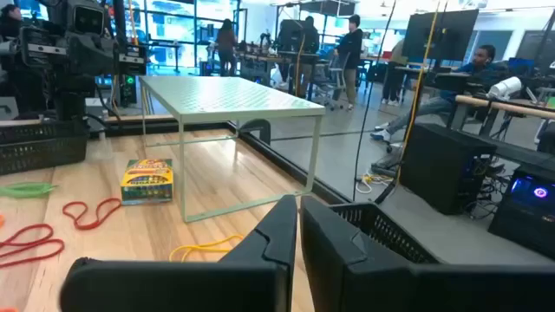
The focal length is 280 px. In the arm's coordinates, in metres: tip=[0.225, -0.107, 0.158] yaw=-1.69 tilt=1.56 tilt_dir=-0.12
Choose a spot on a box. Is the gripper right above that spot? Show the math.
Box: pixel (147, 182)
Going straight down, the gripper lands: below the image
Error right in the image ~ -0.191 m
Error up in the image ~ 0.290 m
Image right, in the arm's axes = (cos(yaw), sin(yaw)) = (cos(-1.69), sin(-1.69)) = (-0.119, -0.993)
Image up, in the arm's axes = (-sin(yaw), cos(yaw)) = (0.993, -0.119)
Move = error right * image right + error up * image up = -0.191 * (-0.119, -0.993) + 0.290 * (0.993, -0.119) = (0.311, 0.155) m
Goal = tip + move = (0.225, -0.107) + (0.311, 0.155) = (0.536, 0.048) m
Length of the move = sqrt(0.311**2 + 0.155**2) = 0.347 m
Lined up (within 0.02 m)? 0.347 >= 0.02, so no
